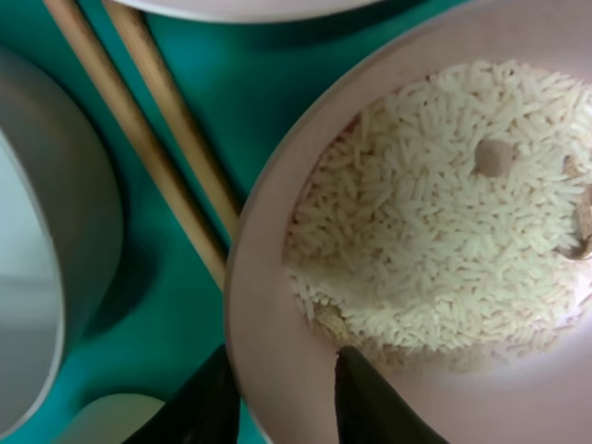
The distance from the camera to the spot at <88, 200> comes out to 0.101 m.
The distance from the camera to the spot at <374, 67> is 0.087 m.
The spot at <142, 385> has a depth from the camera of 0.152 m.
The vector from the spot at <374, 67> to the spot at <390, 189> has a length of 0.030 m.
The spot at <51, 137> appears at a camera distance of 0.092 m.
